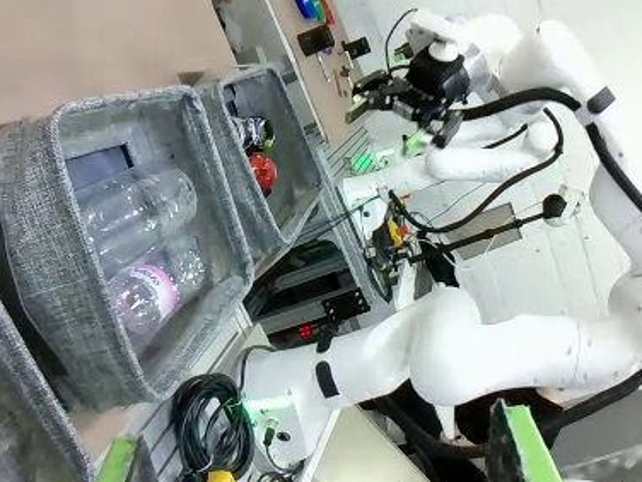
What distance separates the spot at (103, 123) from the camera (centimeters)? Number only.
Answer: 54.5
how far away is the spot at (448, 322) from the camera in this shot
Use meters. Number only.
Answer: 0.854
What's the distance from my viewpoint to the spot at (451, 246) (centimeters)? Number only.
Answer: 294.7
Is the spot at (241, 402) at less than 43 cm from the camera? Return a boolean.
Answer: False
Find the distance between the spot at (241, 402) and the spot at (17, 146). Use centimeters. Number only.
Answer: 64.7
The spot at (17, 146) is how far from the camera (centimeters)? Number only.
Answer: 37.2
